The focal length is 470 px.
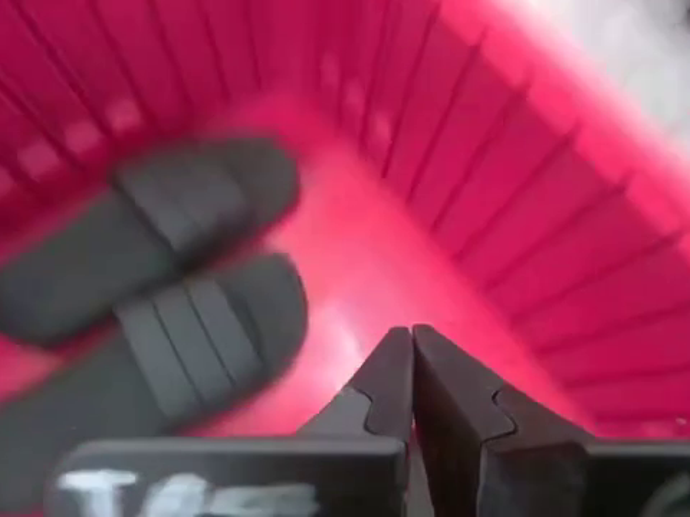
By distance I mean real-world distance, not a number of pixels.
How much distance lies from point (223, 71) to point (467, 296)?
263 millimetres

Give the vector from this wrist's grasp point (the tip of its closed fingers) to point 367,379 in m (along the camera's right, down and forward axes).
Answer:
(-0.012, 0.000, -0.033)

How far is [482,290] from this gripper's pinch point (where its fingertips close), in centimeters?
27.4

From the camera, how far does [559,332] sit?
1.020ft

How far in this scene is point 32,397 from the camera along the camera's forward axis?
1.002 ft

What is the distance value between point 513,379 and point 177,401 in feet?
0.788

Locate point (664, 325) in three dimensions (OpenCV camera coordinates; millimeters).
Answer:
(164, 34, 229)

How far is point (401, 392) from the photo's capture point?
0.070m

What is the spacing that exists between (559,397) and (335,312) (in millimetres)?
184

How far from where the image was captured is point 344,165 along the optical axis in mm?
408

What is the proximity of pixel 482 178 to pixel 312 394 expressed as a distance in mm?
194

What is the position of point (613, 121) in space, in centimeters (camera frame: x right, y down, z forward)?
(12.0, -6.2, 20.3)

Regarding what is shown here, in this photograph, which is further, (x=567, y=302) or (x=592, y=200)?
(x=567, y=302)

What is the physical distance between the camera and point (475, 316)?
368 millimetres

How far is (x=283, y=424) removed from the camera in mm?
339

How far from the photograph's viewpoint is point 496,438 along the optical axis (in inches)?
2.24

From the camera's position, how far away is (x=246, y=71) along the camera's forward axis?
1.270 feet

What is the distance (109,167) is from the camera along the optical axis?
0.373 meters

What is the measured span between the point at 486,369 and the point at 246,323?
0.262 metres

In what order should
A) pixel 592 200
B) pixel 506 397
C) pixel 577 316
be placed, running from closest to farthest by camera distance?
pixel 506 397 → pixel 592 200 → pixel 577 316

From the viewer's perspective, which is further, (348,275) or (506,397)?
(348,275)

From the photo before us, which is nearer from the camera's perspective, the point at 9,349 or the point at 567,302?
the point at 567,302

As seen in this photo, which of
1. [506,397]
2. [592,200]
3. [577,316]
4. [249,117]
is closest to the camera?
[506,397]

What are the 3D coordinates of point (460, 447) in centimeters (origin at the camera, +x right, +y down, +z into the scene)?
(1.7, 2.7, 6.7)

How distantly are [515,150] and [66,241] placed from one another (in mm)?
309

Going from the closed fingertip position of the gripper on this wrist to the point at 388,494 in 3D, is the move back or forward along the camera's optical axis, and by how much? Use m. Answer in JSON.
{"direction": "back", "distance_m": 0.072}

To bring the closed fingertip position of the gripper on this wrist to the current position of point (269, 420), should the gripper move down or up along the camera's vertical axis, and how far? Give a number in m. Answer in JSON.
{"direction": "down", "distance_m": 0.097}
